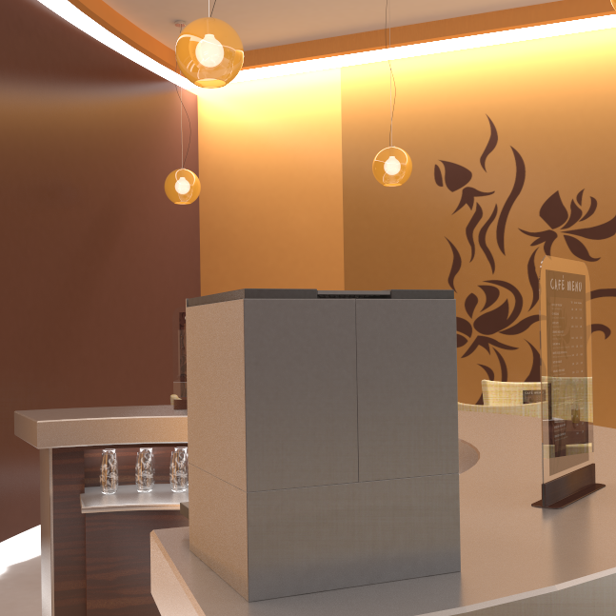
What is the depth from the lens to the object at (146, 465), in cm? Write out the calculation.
Edge pixels: (144, 447), (144, 489)
Real span across the line of sight ≈ 15.8 cm
Apparent span = 489 − 447 = 42 px
Focal length ≈ 840 px
Depth = focal length × real span ÷ apparent span = 840 × 15.8 ÷ 42 = 316.0 cm
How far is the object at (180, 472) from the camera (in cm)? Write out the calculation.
Edge pixels: (178, 447), (178, 492)
Real span across the line of sight ≈ 16.7 cm
Apparent span = 492 − 447 = 45 px
Depth = focal length × real span ÷ apparent span = 840 × 16.7 ÷ 45 = 311.7 cm
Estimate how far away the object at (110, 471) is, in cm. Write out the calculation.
Edge pixels: (109, 449), (109, 494)
Real span across the line of sight ≈ 16.5 cm
Apparent span = 494 − 449 = 45 px
Depth = focal length × real span ÷ apparent span = 840 × 16.5 ÷ 45 = 308.0 cm
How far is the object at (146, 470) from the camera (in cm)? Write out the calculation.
Edge pixels: (144, 447), (144, 492)
Real span across the line of sight ≈ 16.6 cm
Apparent span = 492 − 447 = 45 px
Depth = focal length × real span ÷ apparent span = 840 × 16.6 ÷ 45 = 309.9 cm
